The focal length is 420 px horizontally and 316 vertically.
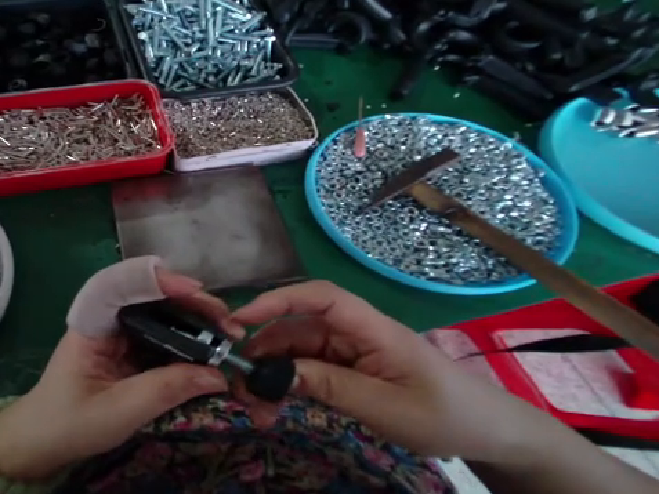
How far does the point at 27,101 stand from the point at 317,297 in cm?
35.2

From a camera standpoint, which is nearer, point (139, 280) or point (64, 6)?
point (139, 280)

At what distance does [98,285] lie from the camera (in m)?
0.17

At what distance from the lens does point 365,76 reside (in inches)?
21.35

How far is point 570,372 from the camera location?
1503 mm

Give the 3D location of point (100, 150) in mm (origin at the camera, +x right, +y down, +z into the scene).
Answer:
(-207, -116, 342)

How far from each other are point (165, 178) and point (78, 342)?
0.25 metres

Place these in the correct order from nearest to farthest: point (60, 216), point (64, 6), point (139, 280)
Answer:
point (139, 280), point (60, 216), point (64, 6)

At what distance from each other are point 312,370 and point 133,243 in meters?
0.22

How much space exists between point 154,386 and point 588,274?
455 millimetres

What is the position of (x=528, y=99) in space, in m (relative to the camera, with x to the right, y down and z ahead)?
(0.220, -0.231, 0.567)

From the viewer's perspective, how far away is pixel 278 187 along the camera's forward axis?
43.6cm

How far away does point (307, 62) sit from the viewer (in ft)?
1.66

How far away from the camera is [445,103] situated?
55.7cm

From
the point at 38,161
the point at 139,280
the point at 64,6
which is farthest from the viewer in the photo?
the point at 64,6

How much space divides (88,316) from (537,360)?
1.48 meters

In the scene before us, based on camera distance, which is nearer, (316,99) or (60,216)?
(60,216)

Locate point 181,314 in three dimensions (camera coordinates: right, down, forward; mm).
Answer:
(-65, 41, 187)

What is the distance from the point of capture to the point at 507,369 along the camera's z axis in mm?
1189

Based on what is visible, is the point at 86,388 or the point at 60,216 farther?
the point at 60,216

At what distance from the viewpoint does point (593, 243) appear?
515 mm

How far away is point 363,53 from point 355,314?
0.51 meters

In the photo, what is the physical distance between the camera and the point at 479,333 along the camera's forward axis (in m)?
1.21
